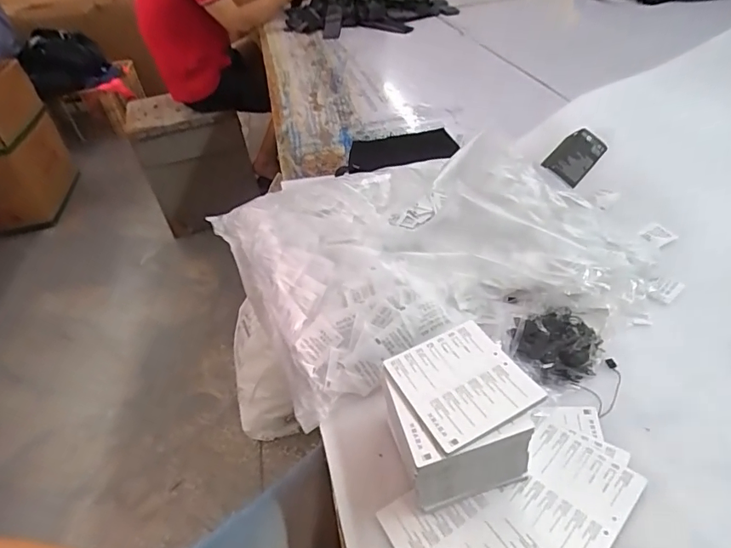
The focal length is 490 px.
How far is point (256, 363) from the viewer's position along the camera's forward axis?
1238 millimetres

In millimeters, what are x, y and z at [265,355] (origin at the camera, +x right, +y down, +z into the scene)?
(-232, 193, 1185)

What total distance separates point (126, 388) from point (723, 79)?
169.7 centimetres

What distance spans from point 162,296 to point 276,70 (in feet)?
3.56

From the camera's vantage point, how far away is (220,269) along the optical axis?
1.98 m

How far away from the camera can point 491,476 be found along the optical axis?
0.37m

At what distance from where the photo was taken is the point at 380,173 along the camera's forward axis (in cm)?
71.4

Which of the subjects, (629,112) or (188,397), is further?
(188,397)

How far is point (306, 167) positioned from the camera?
89.1 cm

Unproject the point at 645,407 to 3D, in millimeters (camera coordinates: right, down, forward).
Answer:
(253, 120, 419)

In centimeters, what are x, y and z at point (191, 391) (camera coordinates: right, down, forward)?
(-51.3, 34.8, 150.7)

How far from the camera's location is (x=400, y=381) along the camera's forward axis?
391 mm

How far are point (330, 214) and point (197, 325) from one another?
128.1 cm

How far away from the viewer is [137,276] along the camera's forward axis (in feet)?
6.96

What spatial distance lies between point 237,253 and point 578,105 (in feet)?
2.13

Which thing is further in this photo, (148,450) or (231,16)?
(231,16)

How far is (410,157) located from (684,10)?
80.75 inches

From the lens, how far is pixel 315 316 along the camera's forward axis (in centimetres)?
49.7

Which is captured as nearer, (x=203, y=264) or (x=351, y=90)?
(x=351, y=90)

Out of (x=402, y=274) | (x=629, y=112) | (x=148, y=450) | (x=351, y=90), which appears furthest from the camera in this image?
(x=148, y=450)

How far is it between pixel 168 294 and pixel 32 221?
0.88m

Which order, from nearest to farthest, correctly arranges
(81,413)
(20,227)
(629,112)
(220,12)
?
(629,112) < (81,413) < (220,12) < (20,227)

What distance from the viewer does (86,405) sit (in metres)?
1.58
